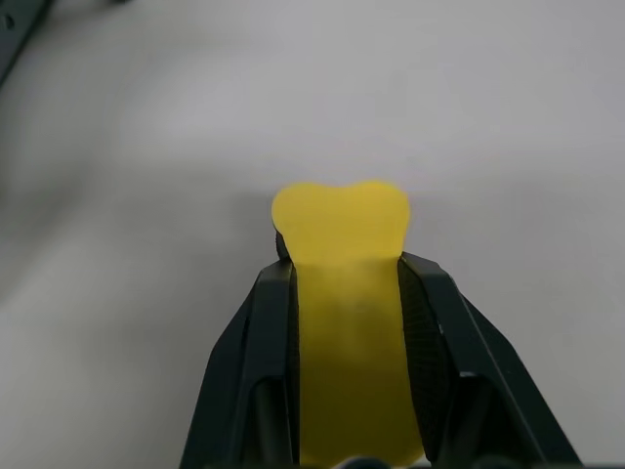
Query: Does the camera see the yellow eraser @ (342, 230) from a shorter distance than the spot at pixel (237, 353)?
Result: no
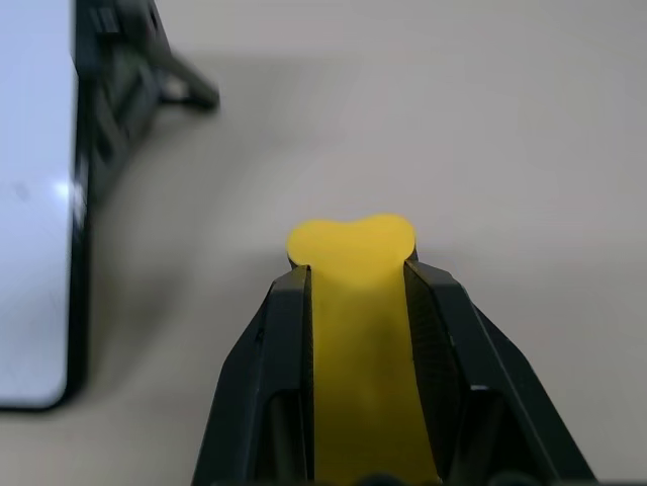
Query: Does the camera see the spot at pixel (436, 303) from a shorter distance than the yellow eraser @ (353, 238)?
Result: yes
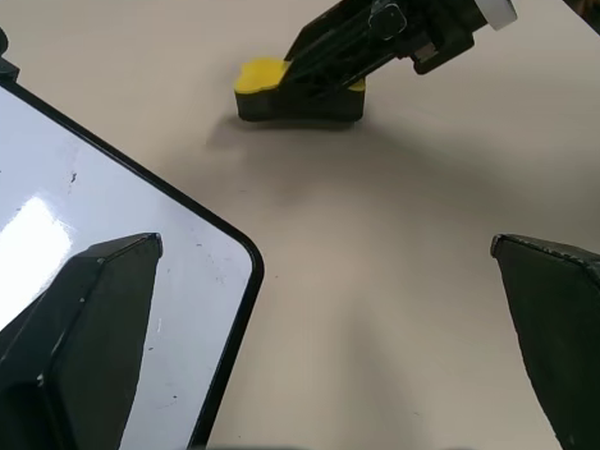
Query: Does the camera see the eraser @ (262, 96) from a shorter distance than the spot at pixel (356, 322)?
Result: no
